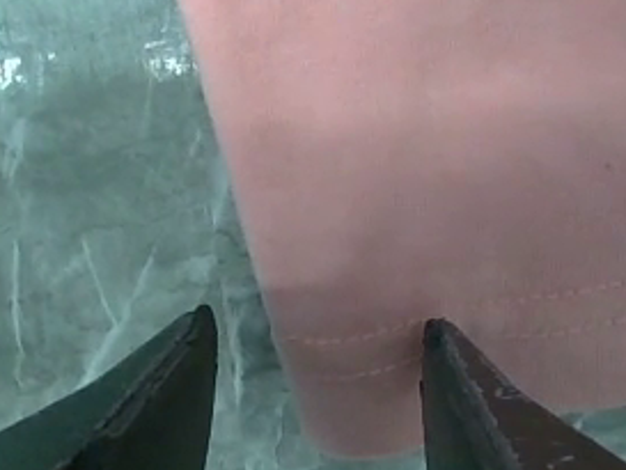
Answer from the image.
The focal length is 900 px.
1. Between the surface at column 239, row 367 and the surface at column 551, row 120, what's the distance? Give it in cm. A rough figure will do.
Approx. 7 centimetres
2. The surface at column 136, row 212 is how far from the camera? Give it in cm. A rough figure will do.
Approx. 16 centimetres
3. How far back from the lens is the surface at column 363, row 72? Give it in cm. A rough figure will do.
Approx. 14 centimetres
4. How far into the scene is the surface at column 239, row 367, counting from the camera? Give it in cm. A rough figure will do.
Approx. 17 centimetres
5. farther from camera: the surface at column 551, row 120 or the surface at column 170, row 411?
The surface at column 551, row 120
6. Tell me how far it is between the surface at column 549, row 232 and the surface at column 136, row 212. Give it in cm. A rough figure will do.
Approx. 7 centimetres
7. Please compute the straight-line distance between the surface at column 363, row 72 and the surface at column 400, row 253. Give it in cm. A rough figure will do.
Approx. 3 centimetres
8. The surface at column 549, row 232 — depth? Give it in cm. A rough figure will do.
Approx. 15 centimetres
